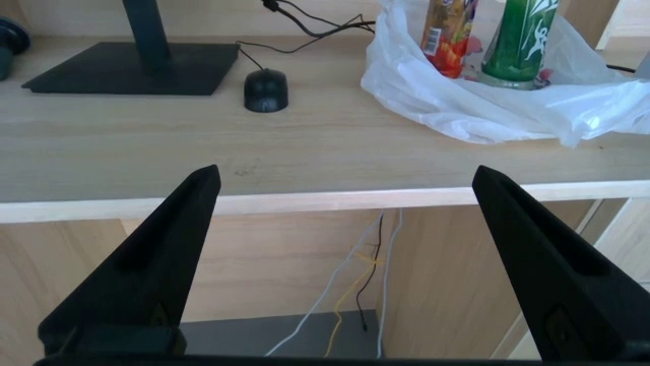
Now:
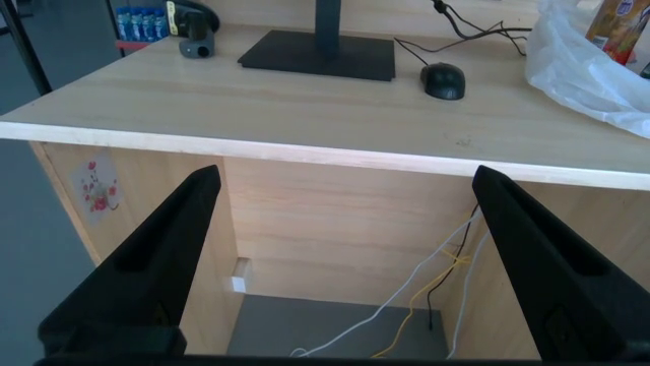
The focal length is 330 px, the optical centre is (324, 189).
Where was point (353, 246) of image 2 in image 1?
[270, 258]
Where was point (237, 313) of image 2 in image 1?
hidden
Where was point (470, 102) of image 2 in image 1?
[288, 113]
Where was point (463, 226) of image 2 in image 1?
[373, 225]
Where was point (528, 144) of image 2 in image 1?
[316, 164]
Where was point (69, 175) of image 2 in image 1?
out of view
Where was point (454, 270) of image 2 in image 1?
[377, 269]
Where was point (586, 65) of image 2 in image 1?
[396, 65]
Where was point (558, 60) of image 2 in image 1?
[378, 58]
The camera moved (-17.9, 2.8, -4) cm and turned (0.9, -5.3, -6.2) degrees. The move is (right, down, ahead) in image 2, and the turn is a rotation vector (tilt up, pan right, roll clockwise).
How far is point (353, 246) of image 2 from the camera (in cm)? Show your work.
Same point in image 1: (270, 258)
Lens distortion: small
With the camera's turn undone = (270, 258) rotated by (-0.9, 5.3, 6.2) degrees = (293, 258)
Parallax in x = 293 - 353 = -60 px
Pixels from centre = 293 - 324 = -31 px
Depth = (focal length * move right - pixels from centre * move ahead) / parallax = (330 * (-17.9) - (-31) * (-4)) / (-60) = (-5907 - 124) / (-60) = -6031 / (-60) = 100.5 cm
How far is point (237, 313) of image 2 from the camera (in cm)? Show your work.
Same point in image 1: hidden, so can't triangulate
Estimated depth ~ 112.4 cm
